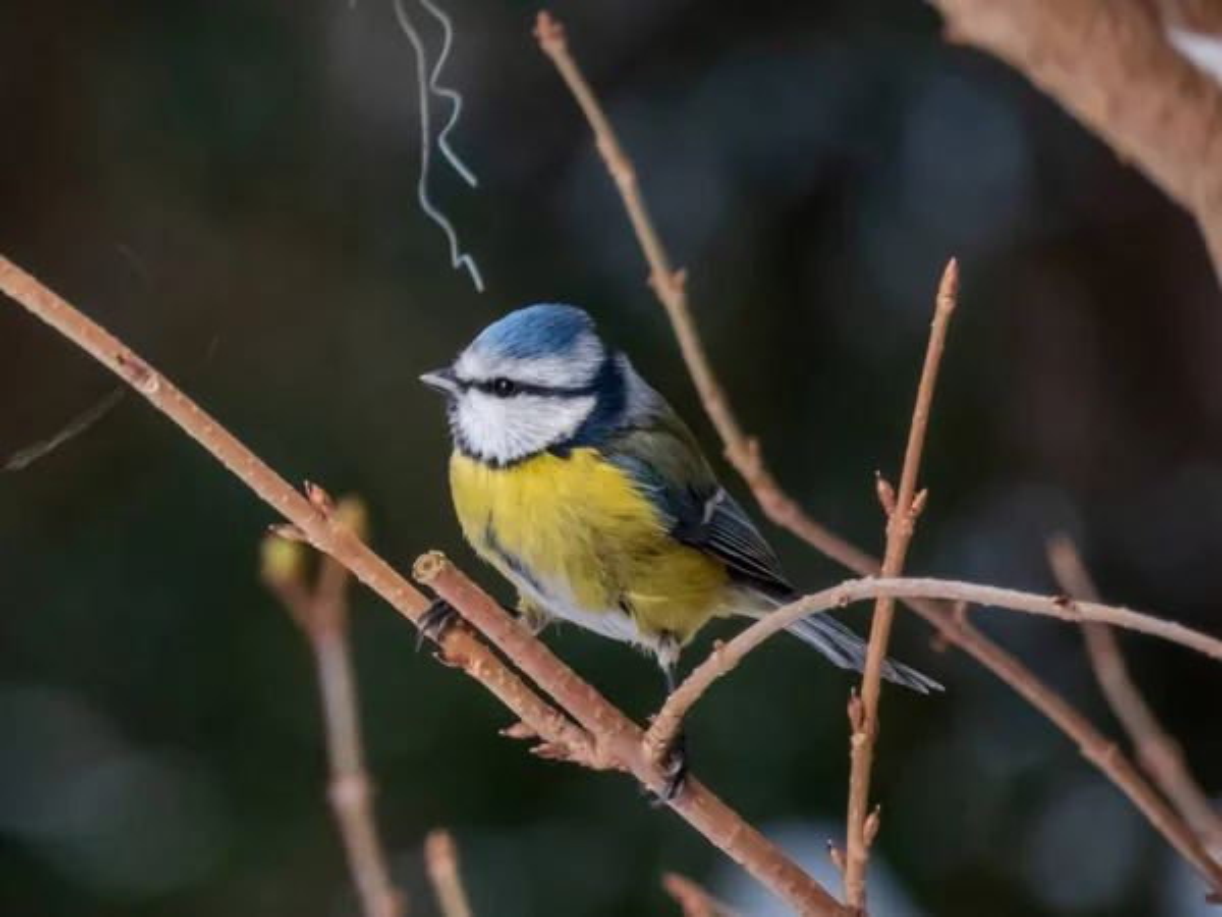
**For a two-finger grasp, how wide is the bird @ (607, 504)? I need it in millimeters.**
Close to 65 mm.

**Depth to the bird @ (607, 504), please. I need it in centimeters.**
Approximately 45.0 cm.

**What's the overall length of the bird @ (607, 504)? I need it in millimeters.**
I'd put the bird @ (607, 504) at 115 mm.

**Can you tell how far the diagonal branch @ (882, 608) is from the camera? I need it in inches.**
It's about 13.6 in away.

